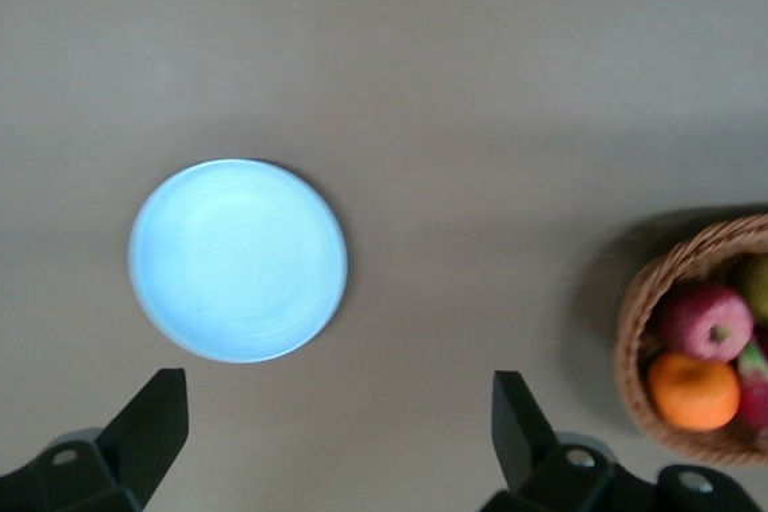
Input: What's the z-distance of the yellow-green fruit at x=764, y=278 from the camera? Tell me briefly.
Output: Its depth is about 18.5 inches.
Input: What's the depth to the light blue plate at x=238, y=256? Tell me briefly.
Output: Maybe 19.8 inches.
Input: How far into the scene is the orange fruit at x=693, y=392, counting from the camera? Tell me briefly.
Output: 18.1 inches or so.
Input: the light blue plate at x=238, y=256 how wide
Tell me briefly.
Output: I'd put it at 8.0 inches.
